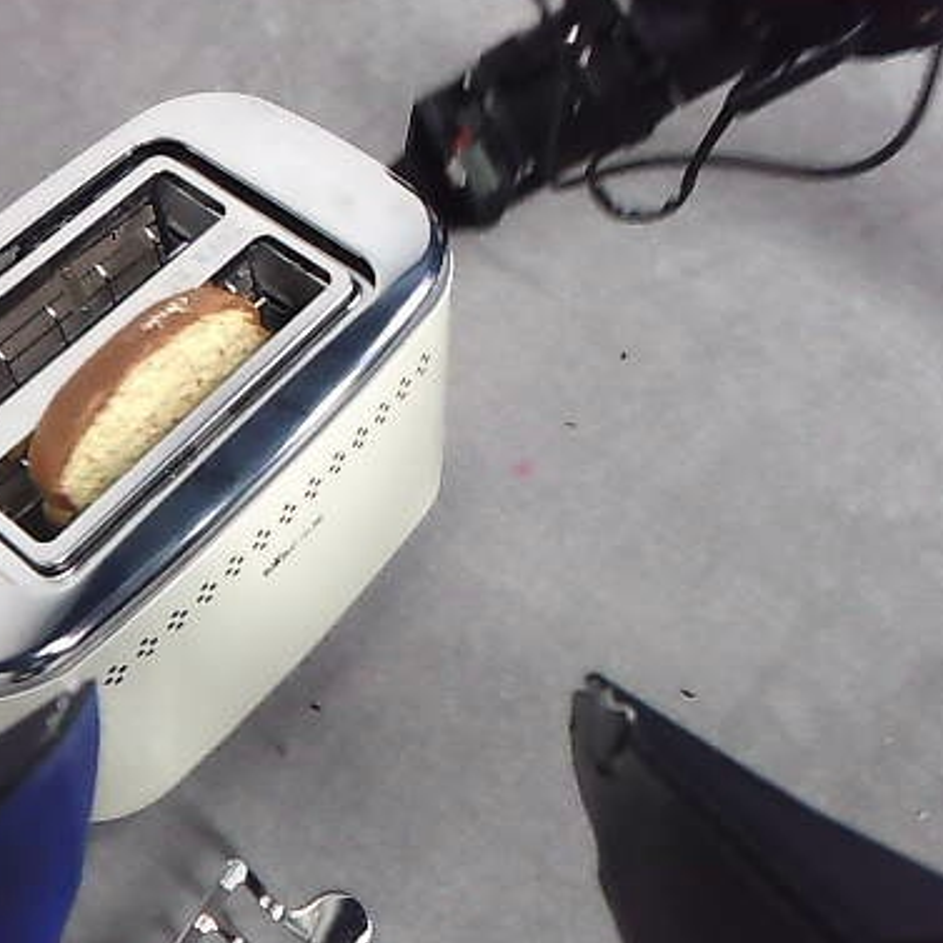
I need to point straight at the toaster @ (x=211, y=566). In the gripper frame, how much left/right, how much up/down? Move the gripper 4.3cm to the left and 8.6cm down.
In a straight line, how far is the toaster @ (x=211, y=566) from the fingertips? 24.9cm from the fingertips.
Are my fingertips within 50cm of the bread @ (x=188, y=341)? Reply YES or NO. YES
